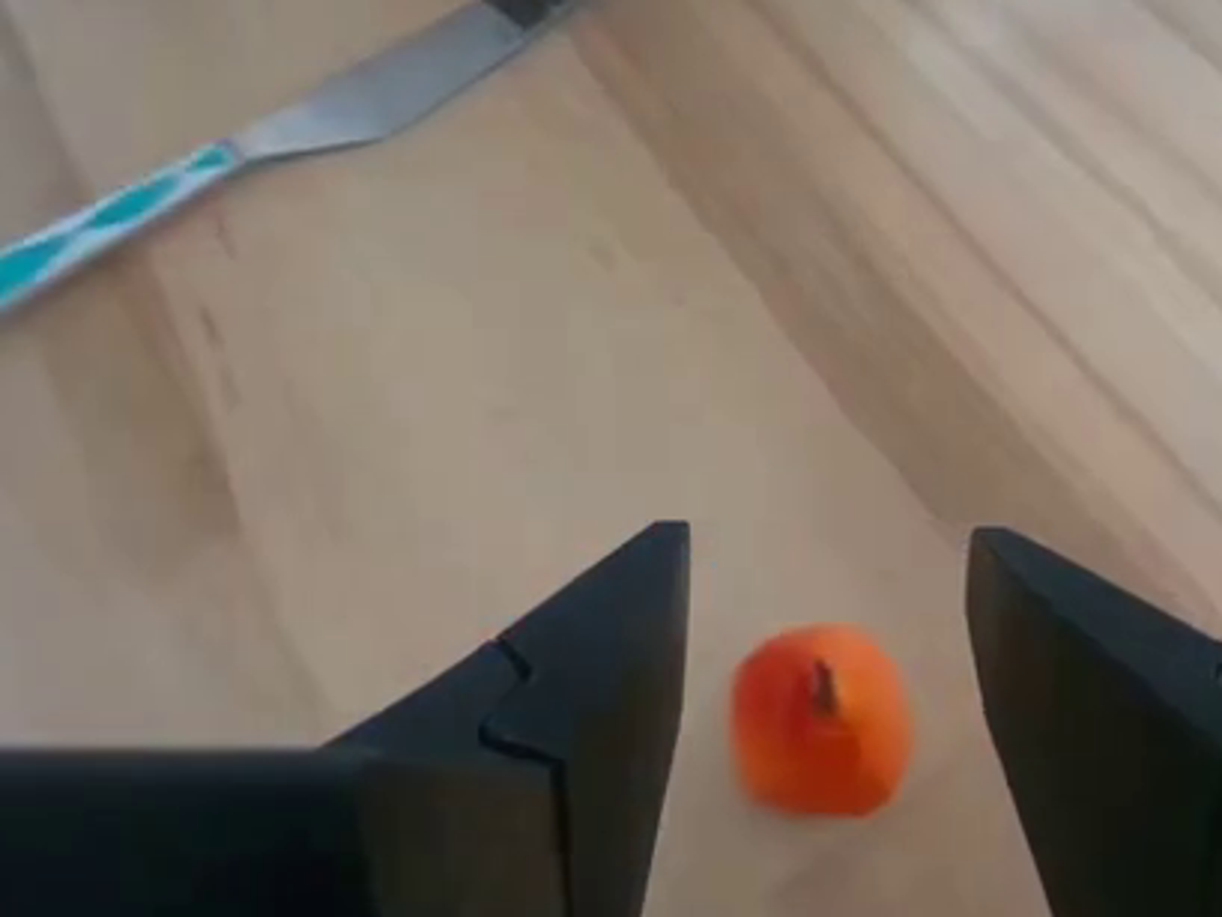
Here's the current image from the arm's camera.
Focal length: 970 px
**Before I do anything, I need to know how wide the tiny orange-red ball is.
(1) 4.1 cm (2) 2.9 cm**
2

